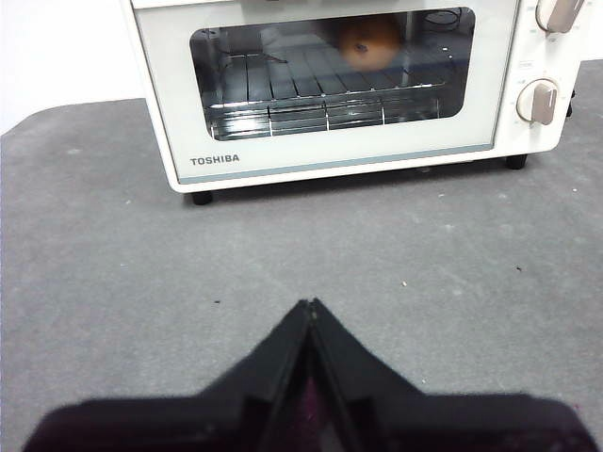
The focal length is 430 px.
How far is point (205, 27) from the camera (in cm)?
32.1
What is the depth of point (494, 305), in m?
0.286
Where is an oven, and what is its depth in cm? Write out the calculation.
Pixel: (339, 155)
Edge pixels: (146, 102), (571, 102)
Apparent size = 571 - 146 = 425 px
Actual size: about 36.4 cm
Distance = focal length * actual size / apparent size = 430 * 36.4 / 425 = 36.8 cm
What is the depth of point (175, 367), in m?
0.261
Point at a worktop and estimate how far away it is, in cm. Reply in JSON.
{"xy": [142, 283], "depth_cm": 32.7}
